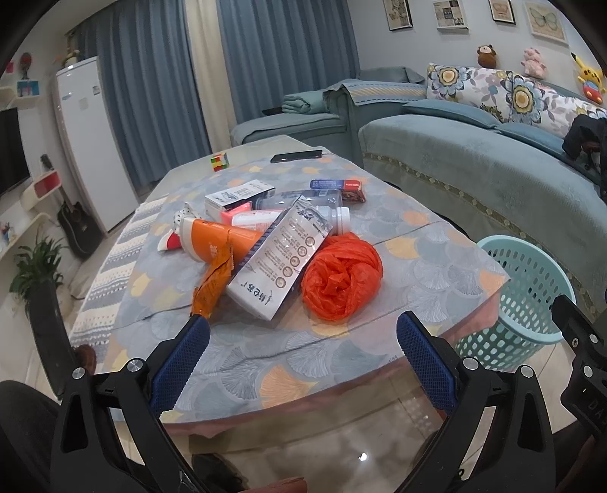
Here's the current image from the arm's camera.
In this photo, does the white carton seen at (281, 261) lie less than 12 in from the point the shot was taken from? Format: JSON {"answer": true}
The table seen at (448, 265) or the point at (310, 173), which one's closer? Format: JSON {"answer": "table seen at (448, 265)"}
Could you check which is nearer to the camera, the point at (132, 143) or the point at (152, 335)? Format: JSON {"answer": "point at (152, 335)"}
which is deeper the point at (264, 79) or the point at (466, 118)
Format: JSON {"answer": "point at (264, 79)"}
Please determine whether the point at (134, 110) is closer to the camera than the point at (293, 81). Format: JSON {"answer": true}
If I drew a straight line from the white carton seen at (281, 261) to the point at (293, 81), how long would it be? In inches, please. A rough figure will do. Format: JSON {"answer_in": 98}
